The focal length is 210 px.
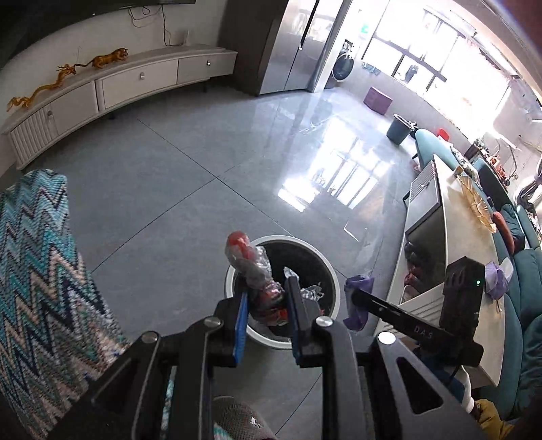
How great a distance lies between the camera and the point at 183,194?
80.9 centimetres

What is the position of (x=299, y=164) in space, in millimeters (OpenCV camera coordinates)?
(175, -357, 1127)

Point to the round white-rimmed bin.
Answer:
(233,273)

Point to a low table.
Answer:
(464, 237)

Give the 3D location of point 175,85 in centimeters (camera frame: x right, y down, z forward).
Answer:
(-68.4, -105.3, 115.2)

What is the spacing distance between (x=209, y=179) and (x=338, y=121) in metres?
1.521

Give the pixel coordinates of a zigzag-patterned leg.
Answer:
(37,271)

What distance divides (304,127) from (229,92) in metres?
0.760

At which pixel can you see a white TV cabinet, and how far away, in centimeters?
(119,88), 80.8 centimeters

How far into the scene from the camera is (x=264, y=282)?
112 millimetres

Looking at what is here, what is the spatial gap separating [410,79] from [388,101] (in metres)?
0.771

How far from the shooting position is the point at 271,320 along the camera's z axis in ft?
0.353

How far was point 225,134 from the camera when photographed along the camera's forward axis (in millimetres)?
1123

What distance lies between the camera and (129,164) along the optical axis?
0.824 metres

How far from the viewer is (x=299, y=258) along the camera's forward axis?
50.8cm

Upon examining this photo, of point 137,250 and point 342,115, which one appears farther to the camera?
point 342,115

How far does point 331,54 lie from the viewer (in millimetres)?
1711

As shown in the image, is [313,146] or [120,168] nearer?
[120,168]

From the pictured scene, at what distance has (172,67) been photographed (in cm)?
101.0

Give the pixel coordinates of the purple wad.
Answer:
(355, 321)

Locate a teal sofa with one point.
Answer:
[522, 278]

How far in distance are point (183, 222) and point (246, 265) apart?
696mm
